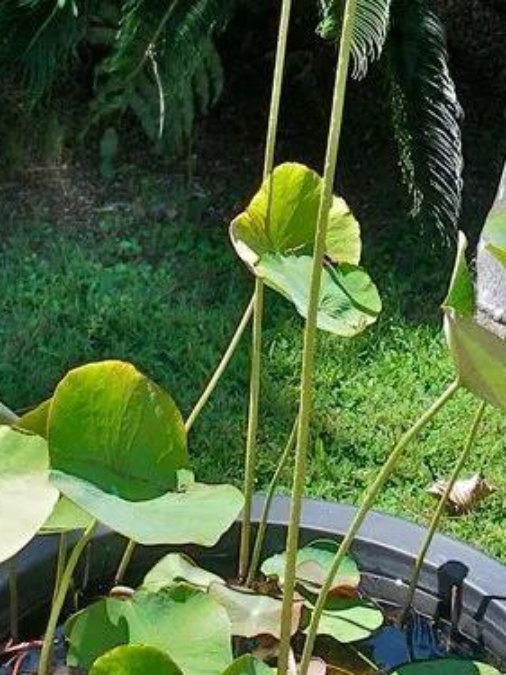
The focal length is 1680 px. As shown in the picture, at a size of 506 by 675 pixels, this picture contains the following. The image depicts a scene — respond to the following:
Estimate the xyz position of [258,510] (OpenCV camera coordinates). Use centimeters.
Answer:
(1, 20, 196)

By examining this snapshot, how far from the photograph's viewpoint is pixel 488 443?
3143 mm

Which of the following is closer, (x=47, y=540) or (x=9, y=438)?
(x=9, y=438)

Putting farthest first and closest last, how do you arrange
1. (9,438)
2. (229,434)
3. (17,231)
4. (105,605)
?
(17,231), (229,434), (105,605), (9,438)

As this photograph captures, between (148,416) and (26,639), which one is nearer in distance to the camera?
(148,416)

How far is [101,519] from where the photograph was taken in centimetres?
146

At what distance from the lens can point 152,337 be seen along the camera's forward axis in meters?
3.39

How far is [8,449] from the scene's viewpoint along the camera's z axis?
1.45m

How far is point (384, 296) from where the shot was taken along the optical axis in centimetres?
360

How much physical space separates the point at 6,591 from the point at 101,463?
352 millimetres

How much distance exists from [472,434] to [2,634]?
1.86 ft

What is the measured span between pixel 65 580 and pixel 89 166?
96.8 inches

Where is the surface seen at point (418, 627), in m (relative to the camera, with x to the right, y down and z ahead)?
(0.19, 0.33, 1.92)

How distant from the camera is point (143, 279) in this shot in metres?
3.59

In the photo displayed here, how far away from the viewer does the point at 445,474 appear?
3.09 m

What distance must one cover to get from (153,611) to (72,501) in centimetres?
17

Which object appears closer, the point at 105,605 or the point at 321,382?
the point at 105,605

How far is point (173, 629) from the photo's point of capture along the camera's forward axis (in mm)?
1675

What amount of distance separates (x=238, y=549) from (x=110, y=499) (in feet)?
1.62

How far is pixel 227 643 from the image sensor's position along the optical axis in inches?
65.8

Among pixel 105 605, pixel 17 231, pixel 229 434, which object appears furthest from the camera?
pixel 17 231

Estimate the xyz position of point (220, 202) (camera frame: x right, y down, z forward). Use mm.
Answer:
(-75, -312, 3890)

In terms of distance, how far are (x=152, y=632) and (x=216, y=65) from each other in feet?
7.23
